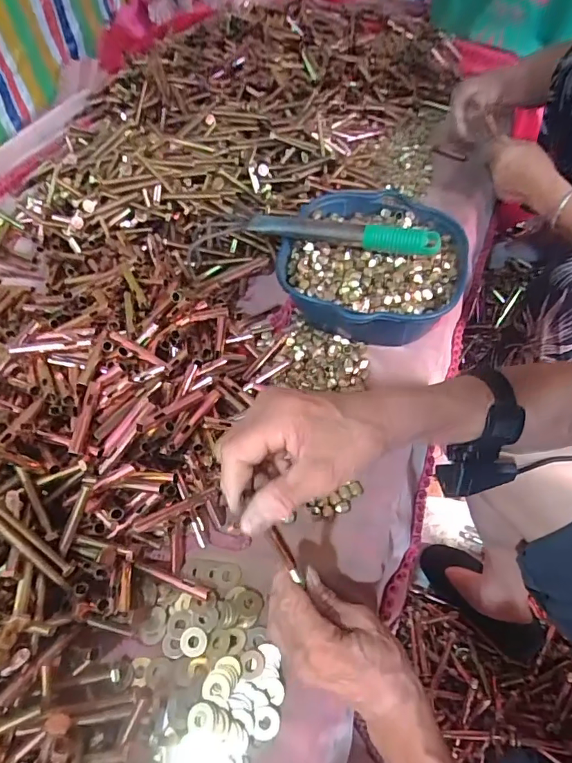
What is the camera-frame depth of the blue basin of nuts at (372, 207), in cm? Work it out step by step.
Edges: (275, 268), (469, 268)
Physical size across the view ≈ 25.3 cm
Size in pixels = 469 − 275 = 194 px
Focal length ≈ 470 px
Depth = focal length × physical size / size in pixels = 470 × 25.3 / 194 = 61.3 cm
